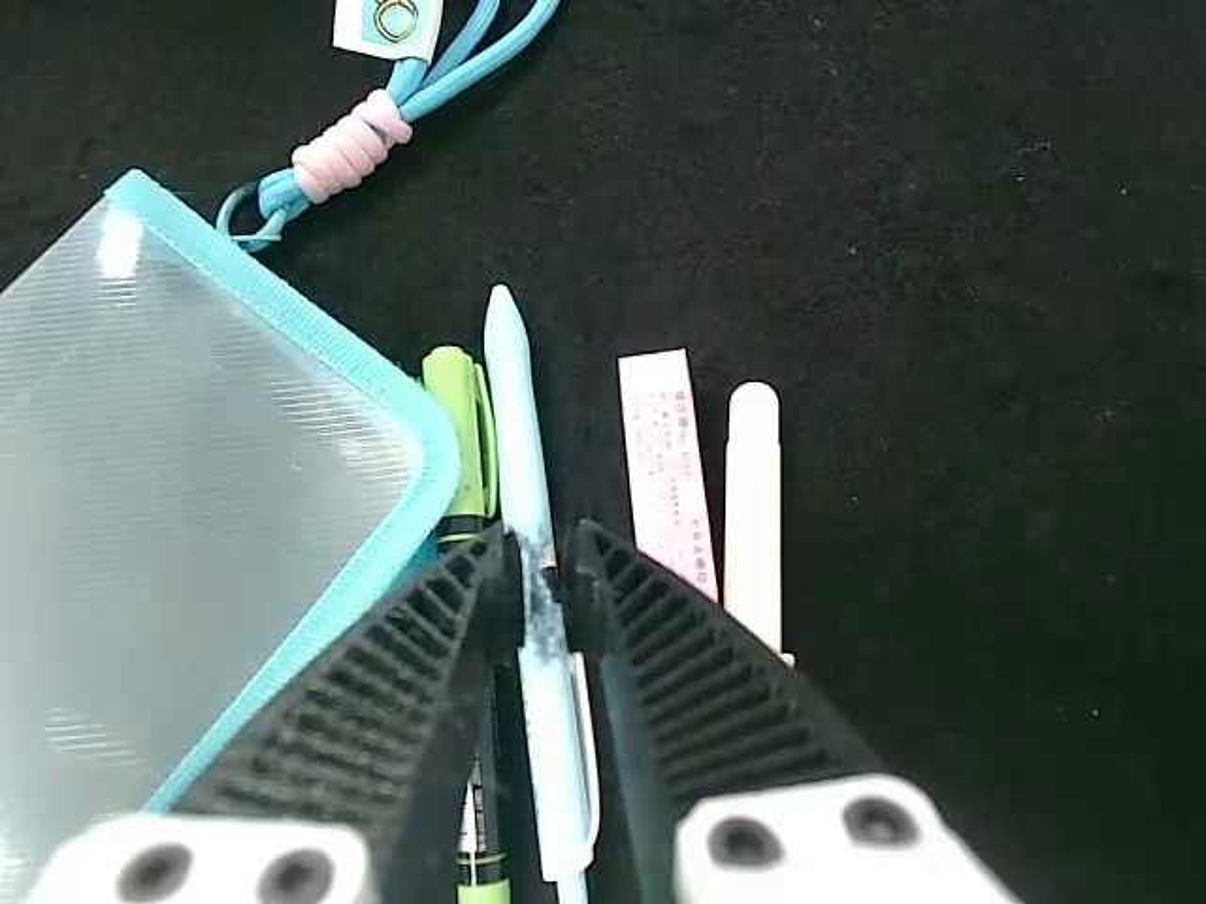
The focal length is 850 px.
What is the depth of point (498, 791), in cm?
17.3
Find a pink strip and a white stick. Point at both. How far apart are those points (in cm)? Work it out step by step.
Pink strip: pixel (664, 481), depth ≈ 19.7 cm
White stick: pixel (752, 490), depth ≈ 19.6 cm
Gap in the image plane ≈ 2.0 cm
Depth gap = 19.7 − 19.6 = 0.1 cm
Straight-line distance = √(gap in the image plane² + depth gap²) = √(2.0² + 0.1²) = 2.0 cm
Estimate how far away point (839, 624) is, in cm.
18.8
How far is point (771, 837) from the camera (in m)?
0.076
